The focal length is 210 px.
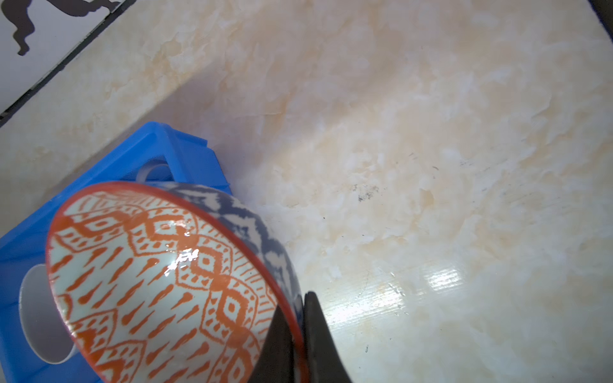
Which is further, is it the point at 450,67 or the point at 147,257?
the point at 450,67

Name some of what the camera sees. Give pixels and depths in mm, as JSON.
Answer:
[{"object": "orange-white patterned bowl", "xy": [159, 281], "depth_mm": 120}]

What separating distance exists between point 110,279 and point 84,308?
1.6 centimetres

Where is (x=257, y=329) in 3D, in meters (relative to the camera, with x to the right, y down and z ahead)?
(-0.023, 0.078, 0.121)

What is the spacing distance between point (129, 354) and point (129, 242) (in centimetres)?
5.6

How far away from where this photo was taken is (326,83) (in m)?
0.27

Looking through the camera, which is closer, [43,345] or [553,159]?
[553,159]

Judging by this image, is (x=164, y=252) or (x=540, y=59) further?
(x=540, y=59)

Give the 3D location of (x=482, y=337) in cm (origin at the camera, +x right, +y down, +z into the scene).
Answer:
(19.9, 15.7, 23.3)

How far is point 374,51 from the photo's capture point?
10.01 inches

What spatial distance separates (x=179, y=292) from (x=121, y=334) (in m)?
0.03

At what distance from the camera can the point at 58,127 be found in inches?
15.33

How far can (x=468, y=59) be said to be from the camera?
231 mm

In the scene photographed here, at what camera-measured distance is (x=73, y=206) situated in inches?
3.57

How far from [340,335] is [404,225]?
15.2cm

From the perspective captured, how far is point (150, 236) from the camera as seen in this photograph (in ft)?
0.37

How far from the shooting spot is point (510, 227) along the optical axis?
22.5cm

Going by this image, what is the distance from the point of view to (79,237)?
0.10m
